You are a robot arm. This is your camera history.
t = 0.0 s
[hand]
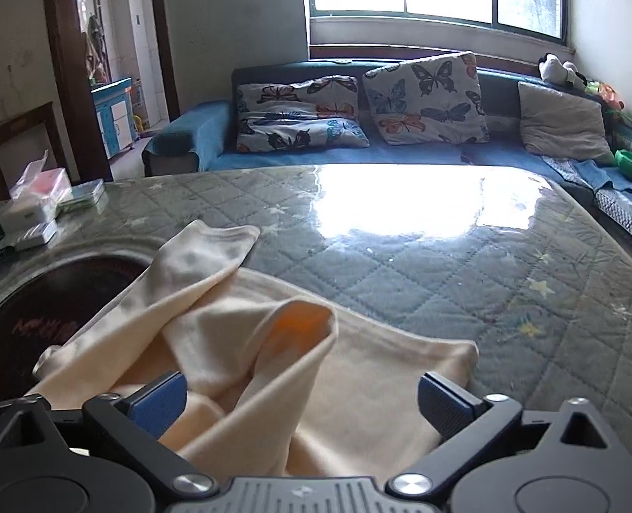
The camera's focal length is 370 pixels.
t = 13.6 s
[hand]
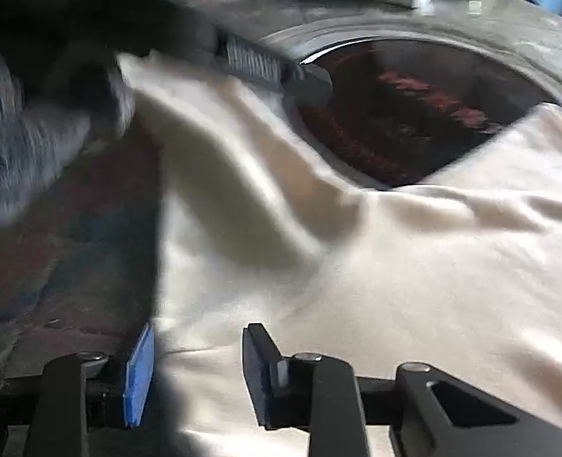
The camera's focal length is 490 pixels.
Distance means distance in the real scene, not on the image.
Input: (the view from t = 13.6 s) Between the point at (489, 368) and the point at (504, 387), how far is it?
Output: 0.4 in.
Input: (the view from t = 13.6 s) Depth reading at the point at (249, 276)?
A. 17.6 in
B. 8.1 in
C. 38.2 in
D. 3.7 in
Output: B
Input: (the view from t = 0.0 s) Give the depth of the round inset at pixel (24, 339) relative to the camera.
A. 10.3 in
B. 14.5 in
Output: A
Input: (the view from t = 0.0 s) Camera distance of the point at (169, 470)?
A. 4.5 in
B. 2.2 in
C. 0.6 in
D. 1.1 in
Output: B
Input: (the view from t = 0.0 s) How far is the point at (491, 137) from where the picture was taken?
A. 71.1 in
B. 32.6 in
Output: A
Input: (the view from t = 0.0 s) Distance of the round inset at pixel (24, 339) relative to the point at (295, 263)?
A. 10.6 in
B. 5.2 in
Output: A
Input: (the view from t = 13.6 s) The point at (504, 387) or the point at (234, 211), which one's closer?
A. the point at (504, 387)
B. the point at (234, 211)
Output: A
